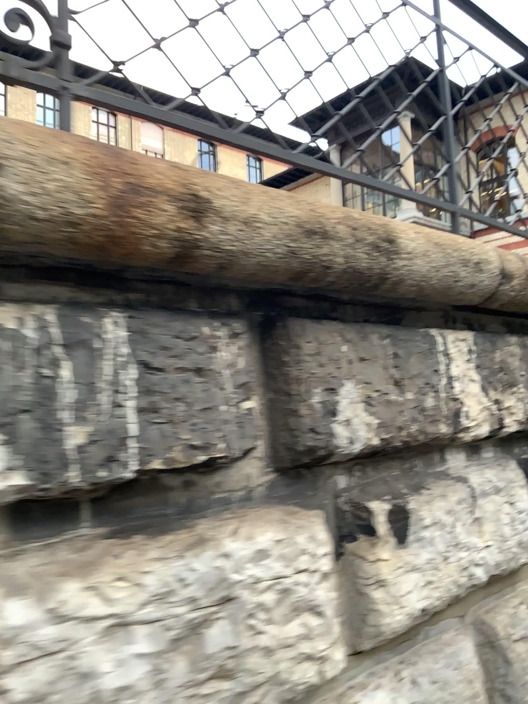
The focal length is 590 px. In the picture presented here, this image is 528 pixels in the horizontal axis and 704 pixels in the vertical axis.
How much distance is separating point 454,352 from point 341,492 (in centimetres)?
61

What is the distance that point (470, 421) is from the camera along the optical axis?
175cm

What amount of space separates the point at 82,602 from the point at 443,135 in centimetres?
182

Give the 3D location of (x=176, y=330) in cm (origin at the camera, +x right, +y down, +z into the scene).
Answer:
(-16, -3, 110)

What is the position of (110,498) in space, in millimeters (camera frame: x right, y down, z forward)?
(-277, 278, 1063)

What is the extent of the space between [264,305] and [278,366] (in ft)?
0.50

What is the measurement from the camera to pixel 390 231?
1389 mm

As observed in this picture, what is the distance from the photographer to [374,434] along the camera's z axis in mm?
1438

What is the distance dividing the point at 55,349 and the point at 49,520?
0.29 metres

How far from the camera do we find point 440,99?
201 cm

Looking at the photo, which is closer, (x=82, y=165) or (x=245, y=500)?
(x=82, y=165)

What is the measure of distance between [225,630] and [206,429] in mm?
361

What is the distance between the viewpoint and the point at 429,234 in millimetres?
1521

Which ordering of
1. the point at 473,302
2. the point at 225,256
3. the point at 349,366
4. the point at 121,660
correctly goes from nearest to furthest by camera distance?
the point at 121,660
the point at 225,256
the point at 349,366
the point at 473,302

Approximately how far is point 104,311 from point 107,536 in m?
0.39

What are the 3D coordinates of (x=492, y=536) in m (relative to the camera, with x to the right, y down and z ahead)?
(0.68, 0.57, 1.73)

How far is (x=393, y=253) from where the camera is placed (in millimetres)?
1396

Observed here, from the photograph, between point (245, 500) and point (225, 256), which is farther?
point (245, 500)

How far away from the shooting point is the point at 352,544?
139 cm

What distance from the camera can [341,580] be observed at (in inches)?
53.5

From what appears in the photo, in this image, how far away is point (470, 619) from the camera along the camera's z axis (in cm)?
168

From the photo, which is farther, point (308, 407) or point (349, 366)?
point (349, 366)

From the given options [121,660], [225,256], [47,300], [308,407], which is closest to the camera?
[121,660]
